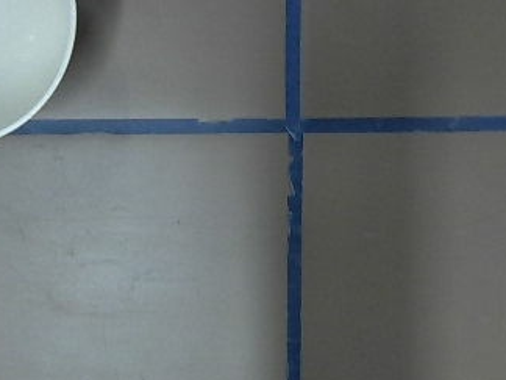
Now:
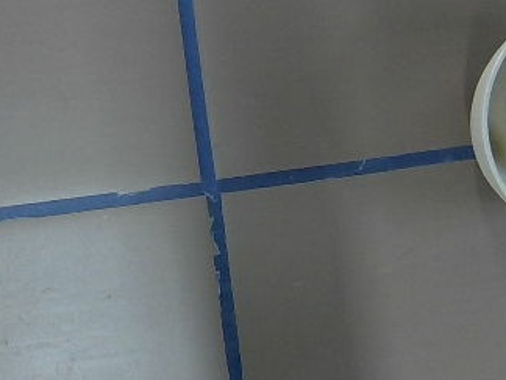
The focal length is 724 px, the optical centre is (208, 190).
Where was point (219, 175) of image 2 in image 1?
[304, 115]
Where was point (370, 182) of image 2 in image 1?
[460, 140]
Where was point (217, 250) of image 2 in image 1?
[292, 191]
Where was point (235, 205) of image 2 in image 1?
[316, 147]
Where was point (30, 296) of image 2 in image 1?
[100, 211]
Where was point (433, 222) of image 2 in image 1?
out of view
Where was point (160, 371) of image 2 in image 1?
[219, 301]
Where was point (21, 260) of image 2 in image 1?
[95, 175]
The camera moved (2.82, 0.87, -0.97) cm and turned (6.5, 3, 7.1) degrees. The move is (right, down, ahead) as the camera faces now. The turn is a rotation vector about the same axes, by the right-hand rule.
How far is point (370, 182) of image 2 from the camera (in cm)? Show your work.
Same point in image 1: (460, 140)
Lens distortion: small
With the camera's turn undone = (460, 140) rotated by (-6.5, -3, -7.1) degrees = (415, 194)
Shift in x = 415 - 370 = 45 px
Pixels from centre = 415 - 208 = 207 px
Depth = (focal length × move right - pixels from centre × move ahead) / shift = (724 × 2.82 - 207 × (-0.97)) / 45 = (2041.68 - (-200.79)) / 45 = 2242.47 / 45 = 49.8 cm
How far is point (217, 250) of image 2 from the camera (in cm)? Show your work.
Same point in image 1: (292, 191)
Lens distortion: small
With the camera's turn undone = (292, 191) rotated by (-6.5, -3, -7.1) degrees = (259, 265)
Shift in x = 259 - 217 = 42 px
Pixels from centre = 259 - 208 = 51 px
Depth = (focal length × move right - pixels from centre × move ahead) / shift = (724 × 2.82 - 51 × (-0.97)) / 42 = (2041.68 - (-49.47)) / 42 = 2091.15 / 42 = 49.8 cm
